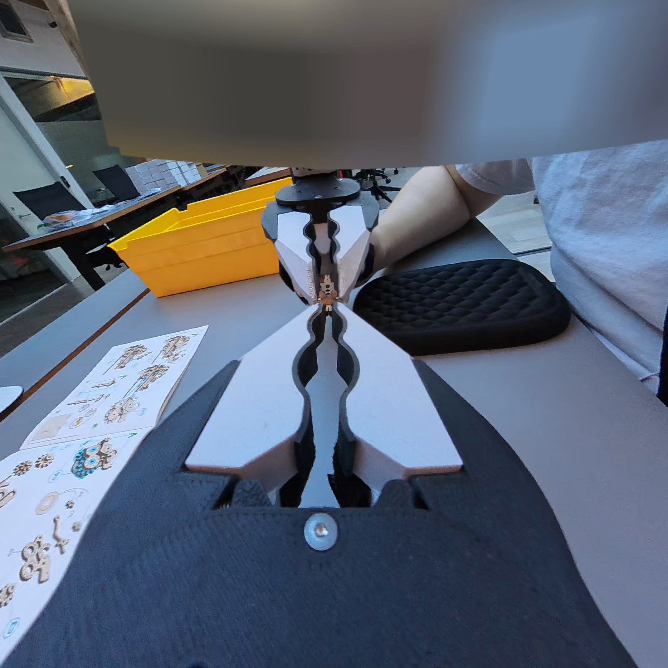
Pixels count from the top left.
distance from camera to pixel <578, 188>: 8.5 in
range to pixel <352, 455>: 2.8 in
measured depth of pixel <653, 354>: 7.4 in
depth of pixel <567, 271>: 9.7 in
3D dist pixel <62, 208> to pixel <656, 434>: 136.1 in
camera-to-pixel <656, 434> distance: 6.3 in
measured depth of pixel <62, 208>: 92.7 in
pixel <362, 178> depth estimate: 140.6 in
